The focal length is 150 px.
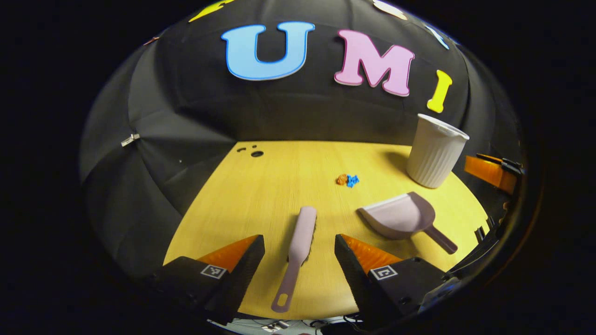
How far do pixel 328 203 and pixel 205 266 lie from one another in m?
0.339

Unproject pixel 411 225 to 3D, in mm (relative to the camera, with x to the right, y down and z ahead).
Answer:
(277, 153, 258)

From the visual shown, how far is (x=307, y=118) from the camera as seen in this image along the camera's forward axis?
0.564 metres

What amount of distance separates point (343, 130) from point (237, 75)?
1.632 feet

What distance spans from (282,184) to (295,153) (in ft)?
0.658

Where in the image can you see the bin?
(435, 151)

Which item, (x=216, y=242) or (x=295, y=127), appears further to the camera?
(x=295, y=127)

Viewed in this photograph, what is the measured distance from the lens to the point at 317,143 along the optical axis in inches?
26.05

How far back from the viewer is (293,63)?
37.9 cm

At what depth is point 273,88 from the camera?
46.2cm

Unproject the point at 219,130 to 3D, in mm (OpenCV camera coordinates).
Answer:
(-351, -204, 581)

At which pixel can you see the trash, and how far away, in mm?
(350,179), 428 mm

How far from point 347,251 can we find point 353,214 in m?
0.249

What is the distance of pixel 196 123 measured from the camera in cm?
51.9

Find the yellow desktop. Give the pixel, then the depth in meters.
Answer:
[279,186], 0.430 meters

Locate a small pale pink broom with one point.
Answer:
(298, 251)

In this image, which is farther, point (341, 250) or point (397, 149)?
point (397, 149)

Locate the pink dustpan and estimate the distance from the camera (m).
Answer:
(400, 217), 0.289 m

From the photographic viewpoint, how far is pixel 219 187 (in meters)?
0.422

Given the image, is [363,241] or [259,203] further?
[259,203]

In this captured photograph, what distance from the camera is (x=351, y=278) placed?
0.259 feet

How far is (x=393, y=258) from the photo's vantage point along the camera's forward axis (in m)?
0.080
